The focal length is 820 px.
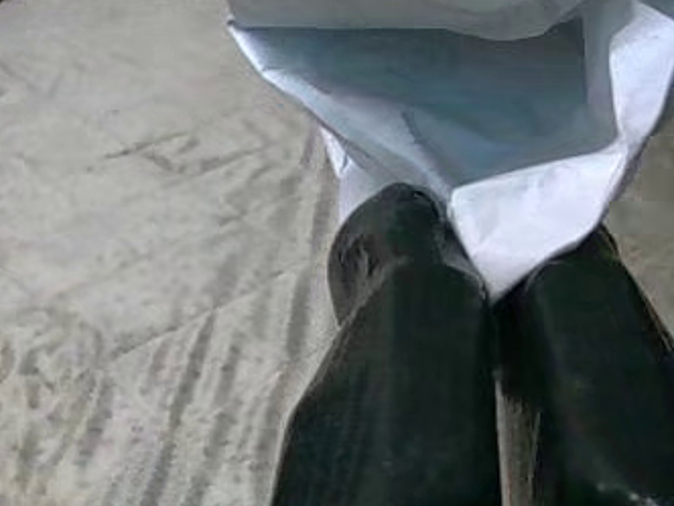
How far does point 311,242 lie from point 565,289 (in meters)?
0.67

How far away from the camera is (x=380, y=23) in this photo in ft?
0.34

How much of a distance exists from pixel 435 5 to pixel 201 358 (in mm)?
553

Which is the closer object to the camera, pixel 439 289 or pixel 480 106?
pixel 439 289

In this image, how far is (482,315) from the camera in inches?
2.63

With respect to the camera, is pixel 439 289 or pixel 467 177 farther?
pixel 467 177

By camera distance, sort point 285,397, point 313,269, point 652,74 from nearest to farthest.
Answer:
1. point 652,74
2. point 285,397
3. point 313,269

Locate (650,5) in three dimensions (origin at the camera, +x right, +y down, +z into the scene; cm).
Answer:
(3.9, -3.1, 9.8)

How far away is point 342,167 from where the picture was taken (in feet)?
0.37

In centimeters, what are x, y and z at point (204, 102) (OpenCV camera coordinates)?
(-15.3, -17.4, 96.7)

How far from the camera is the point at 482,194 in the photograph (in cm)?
8.7

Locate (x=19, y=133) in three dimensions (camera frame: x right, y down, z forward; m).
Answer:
(-0.346, -0.132, 0.933)

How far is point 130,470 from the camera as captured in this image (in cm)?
55.4

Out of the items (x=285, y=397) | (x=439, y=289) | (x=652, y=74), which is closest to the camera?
(x=439, y=289)

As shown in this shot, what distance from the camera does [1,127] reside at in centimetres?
94.8

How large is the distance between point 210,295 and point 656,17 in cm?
61.2

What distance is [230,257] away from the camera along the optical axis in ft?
2.39

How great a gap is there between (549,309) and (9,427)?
0.58m

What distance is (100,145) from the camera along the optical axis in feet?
2.96

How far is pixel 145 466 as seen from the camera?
1.823 feet

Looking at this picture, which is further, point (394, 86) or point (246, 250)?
point (246, 250)

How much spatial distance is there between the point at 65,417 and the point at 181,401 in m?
0.08

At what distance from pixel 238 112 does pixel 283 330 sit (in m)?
0.37
